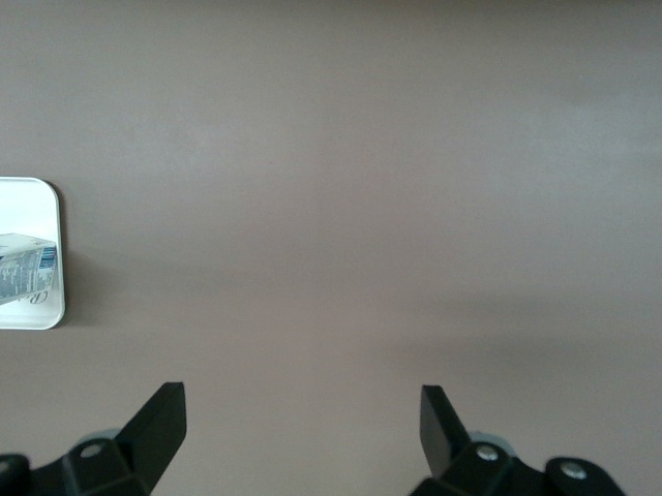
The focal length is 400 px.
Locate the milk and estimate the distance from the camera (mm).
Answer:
(26, 269), 529 mm

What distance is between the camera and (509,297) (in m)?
0.581

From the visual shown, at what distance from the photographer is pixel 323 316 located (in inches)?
23.13

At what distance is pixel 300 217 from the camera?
570 mm

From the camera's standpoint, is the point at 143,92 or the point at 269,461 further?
the point at 269,461

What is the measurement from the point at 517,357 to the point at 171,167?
574 mm

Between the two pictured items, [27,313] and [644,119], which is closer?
[644,119]

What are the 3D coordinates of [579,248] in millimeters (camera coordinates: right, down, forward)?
(354, -2, 571)

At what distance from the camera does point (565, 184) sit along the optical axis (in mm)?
560

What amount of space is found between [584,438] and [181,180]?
2.348 ft

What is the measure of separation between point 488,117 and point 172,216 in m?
0.466

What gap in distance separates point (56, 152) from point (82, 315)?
0.785ft

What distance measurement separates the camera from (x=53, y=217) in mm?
567

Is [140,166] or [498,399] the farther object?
[498,399]

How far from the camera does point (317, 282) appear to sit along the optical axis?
581 mm

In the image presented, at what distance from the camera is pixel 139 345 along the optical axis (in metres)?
0.597

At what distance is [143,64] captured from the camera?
0.545m

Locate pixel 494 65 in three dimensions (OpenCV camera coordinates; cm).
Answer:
(22.0, -25.1, 54.1)
